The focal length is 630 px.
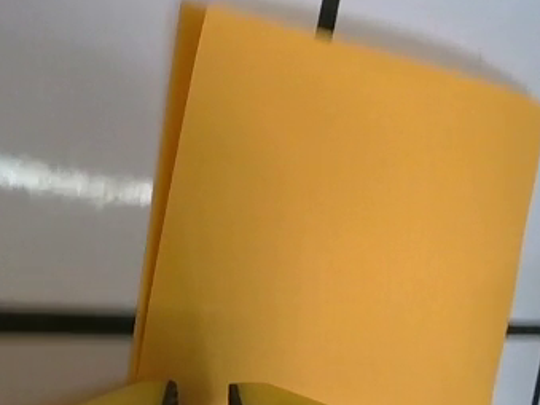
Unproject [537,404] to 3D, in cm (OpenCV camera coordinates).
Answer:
(6.9, 5.3, 17.5)

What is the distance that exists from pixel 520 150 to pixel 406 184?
0.134 ft

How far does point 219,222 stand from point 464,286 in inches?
2.71

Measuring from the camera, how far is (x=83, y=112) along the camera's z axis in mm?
79

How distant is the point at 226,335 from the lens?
0.099 metres

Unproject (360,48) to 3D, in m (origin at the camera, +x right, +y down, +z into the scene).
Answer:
(0.015, -0.027, 0.111)

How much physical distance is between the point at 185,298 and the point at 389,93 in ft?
0.176

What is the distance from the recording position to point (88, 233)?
0.270 ft

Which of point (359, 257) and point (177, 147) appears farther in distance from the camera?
point (359, 257)

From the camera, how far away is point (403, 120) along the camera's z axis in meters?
0.120

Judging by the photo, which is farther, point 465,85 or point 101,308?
point 465,85

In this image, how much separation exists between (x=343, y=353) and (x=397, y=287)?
1.7cm

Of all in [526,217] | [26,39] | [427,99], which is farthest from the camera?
[526,217]

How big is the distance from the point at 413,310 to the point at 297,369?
0.103ft

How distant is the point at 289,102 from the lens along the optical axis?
10.2cm

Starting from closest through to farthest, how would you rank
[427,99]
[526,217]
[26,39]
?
[26,39]
[427,99]
[526,217]

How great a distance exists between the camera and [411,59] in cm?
12.1

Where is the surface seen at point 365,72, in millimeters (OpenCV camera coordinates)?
(16, -23, 112)

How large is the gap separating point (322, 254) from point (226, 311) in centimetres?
2.1

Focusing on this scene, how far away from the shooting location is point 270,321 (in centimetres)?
10.4

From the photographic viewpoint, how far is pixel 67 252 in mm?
81

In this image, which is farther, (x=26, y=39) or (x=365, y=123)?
(x=365, y=123)

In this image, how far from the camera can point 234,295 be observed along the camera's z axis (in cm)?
9.8
